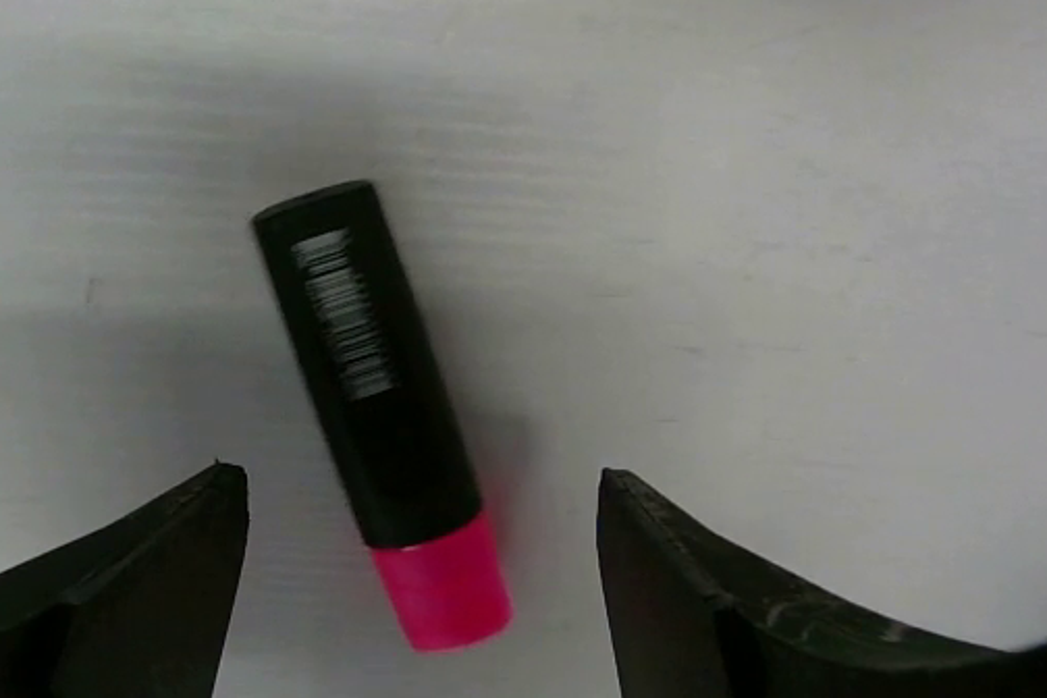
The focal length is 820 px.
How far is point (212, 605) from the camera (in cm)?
13.0
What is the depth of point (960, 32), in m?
0.157
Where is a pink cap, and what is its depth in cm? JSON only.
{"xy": [443, 582], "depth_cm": 17.8}
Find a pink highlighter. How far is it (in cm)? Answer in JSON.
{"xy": [327, 246], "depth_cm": 14.7}
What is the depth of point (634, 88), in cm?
15.4
